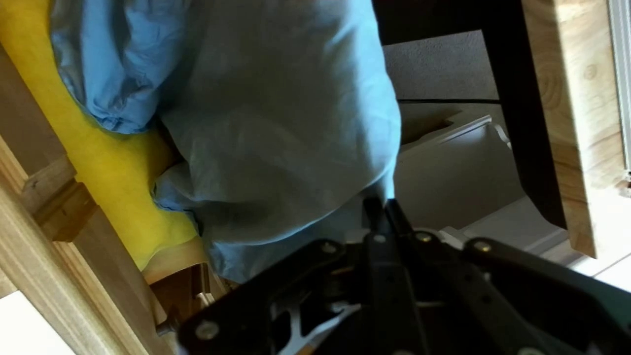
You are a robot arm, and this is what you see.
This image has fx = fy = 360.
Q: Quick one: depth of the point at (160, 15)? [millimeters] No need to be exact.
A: roughly 252 mm
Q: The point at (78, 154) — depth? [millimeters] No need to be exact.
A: roughly 377 mm
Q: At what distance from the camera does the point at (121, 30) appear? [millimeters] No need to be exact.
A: roughly 295 mm
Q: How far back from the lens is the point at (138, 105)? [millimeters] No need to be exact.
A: roughly 355 mm
